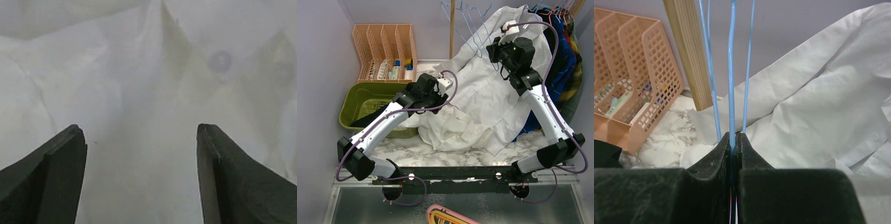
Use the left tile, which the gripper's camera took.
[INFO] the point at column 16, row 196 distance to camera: 8.5 centimeters.
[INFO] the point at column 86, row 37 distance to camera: 21.5 centimeters.
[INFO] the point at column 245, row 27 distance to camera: 20.5 centimeters.
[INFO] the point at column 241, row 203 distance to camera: 8.0 centimeters.
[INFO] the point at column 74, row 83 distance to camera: 20.0 centimeters.
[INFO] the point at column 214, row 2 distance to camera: 21.6 centimeters.
